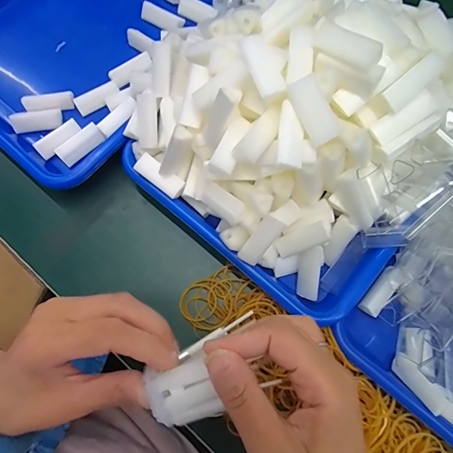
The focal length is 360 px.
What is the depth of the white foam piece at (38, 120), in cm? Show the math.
Edges: (11, 124), (62, 118)
Physical size ≈ 5.1 cm
Size in the image = √((62 - 11)² + (124 - 118)²) = 51 px
Depth = focal length · physical size / size in the image = 360 · 5.1 / 51 = 36.0 cm
